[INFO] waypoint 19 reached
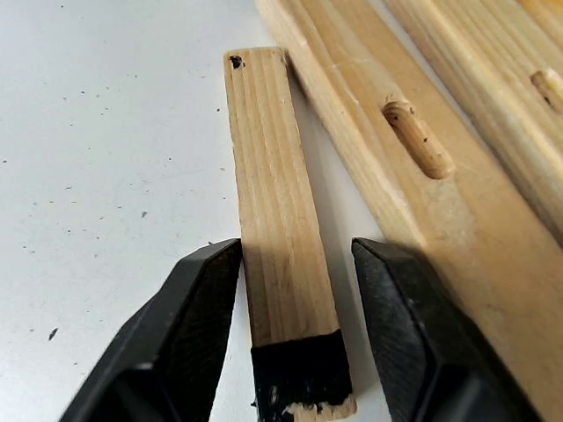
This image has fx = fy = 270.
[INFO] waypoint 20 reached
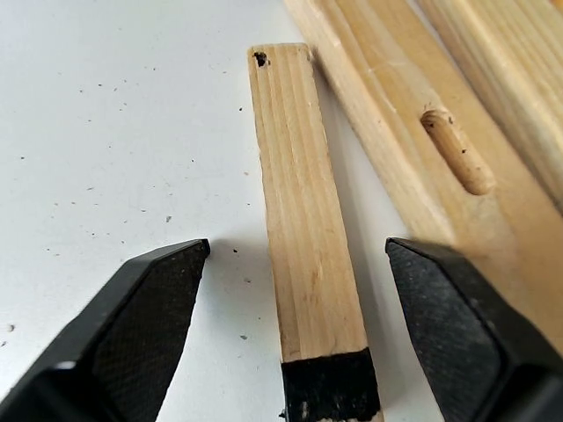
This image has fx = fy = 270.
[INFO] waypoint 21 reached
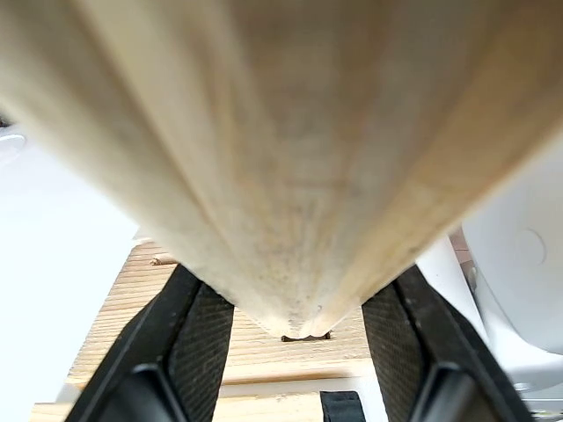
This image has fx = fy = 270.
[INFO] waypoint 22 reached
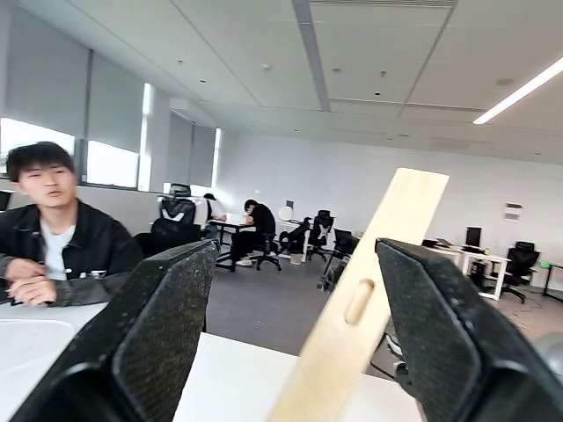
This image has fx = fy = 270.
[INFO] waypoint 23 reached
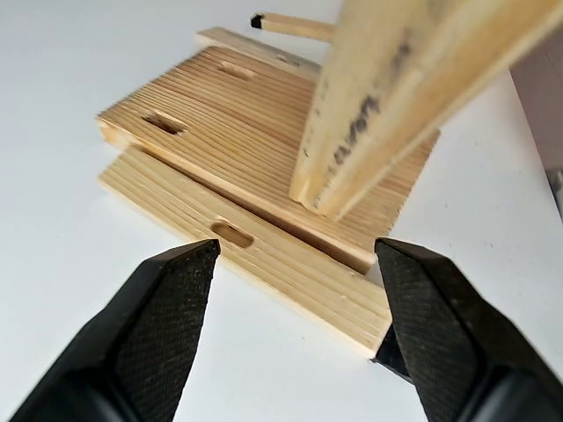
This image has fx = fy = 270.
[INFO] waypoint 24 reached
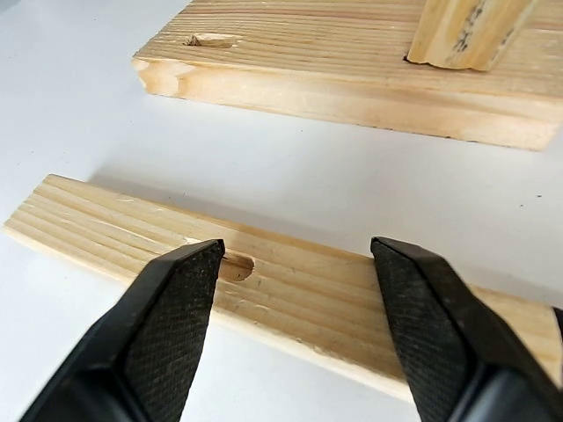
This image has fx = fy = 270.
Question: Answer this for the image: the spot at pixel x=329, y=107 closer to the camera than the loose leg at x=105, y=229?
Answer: no

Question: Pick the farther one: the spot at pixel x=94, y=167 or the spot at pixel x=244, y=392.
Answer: the spot at pixel x=94, y=167

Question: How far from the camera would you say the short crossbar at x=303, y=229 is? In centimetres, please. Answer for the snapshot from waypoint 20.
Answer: about 9.4 cm

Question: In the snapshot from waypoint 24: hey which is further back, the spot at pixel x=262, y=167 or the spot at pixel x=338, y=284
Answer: the spot at pixel x=262, y=167

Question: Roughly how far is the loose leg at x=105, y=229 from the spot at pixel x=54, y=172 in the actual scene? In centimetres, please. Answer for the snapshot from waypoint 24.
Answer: about 9.9 cm

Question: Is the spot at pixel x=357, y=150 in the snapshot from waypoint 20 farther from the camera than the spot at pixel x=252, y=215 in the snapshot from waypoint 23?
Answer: no

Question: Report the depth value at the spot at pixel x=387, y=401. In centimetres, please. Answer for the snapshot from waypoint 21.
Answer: about 7.0 cm

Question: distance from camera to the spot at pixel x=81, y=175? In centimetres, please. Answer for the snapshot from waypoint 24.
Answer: about 18.0 cm

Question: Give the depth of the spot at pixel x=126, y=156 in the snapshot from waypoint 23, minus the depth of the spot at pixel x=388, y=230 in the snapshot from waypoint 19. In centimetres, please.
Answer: 9.8 cm

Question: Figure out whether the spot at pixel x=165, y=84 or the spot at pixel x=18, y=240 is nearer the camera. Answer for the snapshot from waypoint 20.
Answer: the spot at pixel x=18, y=240

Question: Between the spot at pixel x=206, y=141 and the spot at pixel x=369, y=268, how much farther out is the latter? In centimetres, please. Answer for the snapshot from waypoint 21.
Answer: about 2.4 cm

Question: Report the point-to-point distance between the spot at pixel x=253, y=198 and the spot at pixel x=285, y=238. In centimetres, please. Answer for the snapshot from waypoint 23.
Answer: about 3.6 cm

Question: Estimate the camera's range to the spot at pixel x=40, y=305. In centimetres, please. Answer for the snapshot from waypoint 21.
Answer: about 28.7 cm

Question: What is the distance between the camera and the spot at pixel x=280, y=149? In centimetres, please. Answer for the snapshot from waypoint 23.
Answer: about 20.3 cm

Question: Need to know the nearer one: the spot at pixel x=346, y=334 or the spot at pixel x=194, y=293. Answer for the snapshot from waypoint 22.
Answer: the spot at pixel x=194, y=293

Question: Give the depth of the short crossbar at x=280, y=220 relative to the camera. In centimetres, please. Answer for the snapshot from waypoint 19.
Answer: about 9.8 cm

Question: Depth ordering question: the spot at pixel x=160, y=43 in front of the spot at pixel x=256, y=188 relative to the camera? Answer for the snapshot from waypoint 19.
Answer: no

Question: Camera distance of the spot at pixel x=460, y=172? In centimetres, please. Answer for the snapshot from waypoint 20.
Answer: about 9.5 cm

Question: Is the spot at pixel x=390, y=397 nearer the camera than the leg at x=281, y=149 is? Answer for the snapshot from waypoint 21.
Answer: no

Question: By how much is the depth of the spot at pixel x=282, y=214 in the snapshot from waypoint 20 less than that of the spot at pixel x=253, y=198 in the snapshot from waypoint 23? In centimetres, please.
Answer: 8.4 cm

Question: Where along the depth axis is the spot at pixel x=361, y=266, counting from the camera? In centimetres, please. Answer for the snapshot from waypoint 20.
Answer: about 10.3 cm

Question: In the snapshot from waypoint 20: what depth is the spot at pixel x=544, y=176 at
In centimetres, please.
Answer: about 10.2 cm

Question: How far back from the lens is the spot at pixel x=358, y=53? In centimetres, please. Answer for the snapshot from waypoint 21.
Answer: about 3.0 cm

